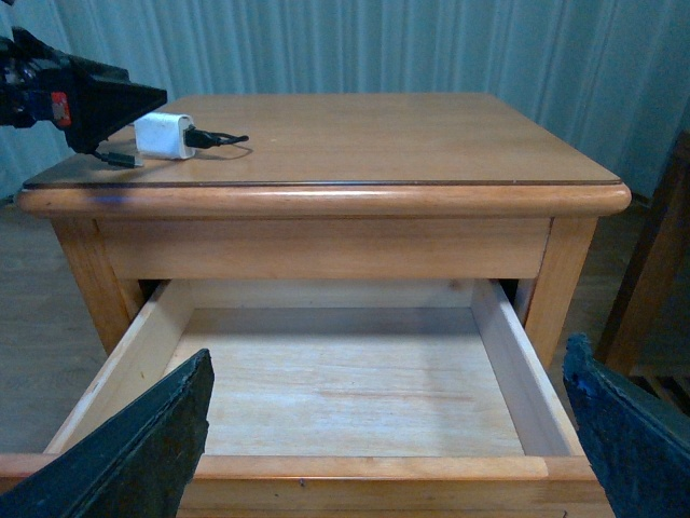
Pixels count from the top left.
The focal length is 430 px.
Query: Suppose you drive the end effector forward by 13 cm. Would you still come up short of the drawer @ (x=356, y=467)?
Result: No
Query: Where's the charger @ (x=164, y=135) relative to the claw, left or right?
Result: Left, I think.
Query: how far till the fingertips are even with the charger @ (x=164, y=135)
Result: About 30.7 cm.
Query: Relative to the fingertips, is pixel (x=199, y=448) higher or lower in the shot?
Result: Pixel (x=199, y=448) is lower in the shot.
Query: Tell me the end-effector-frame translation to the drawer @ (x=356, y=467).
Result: Move 0.3 cm left, 13.6 cm down and 6.6 cm forward.
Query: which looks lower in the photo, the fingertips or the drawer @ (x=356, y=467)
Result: In the photo, the drawer @ (x=356, y=467) appears lower than the fingertips.
